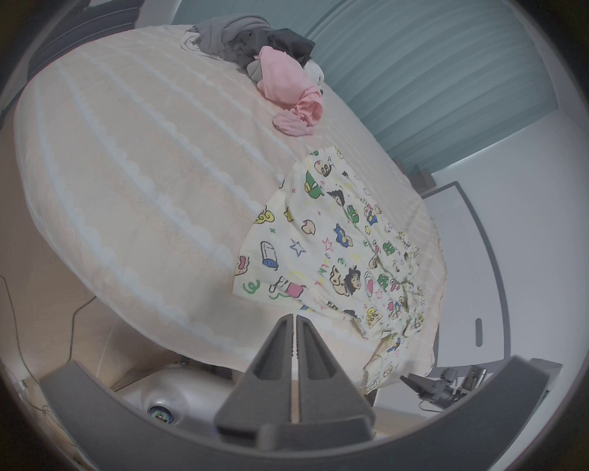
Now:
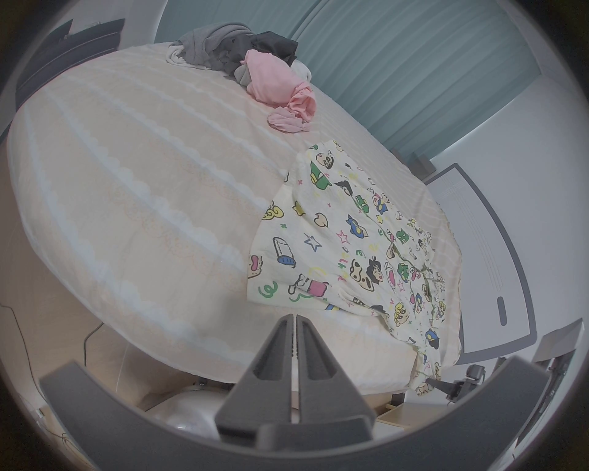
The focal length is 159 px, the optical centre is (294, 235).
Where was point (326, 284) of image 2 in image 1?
[303, 287]
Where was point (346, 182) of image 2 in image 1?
[340, 191]
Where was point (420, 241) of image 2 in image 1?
[406, 254]
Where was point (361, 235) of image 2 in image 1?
[346, 244]
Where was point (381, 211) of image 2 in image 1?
[371, 222]
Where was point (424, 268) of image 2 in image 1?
[405, 281]
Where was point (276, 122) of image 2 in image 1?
[281, 125]
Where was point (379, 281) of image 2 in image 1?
[356, 289]
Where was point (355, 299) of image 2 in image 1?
[329, 303]
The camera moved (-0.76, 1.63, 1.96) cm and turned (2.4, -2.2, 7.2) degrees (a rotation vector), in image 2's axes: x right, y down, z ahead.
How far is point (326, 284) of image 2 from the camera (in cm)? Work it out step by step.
Match in image 1: (303, 287)
Lens distortion: small
Corrected for the turn = (303, 287) rotated by (-2.4, 2.2, -7.2) degrees = (316, 293)
Shift in x = 316 - 326 = -10 px
Pixels from centre = 316 - 294 = 22 px
Depth = (focal length * move right - pixels from centre * move ahead) / shift = (159 * (-0.76) - 22 * 1.96) / (-10) = (-120.84 - 43.12) / (-10) = -163.96 / (-10) = 16.4 cm
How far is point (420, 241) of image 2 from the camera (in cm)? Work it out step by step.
Match in image 1: (406, 254)
Lens distortion: too large to triangulate
Depth by eye ~ 45.0 cm
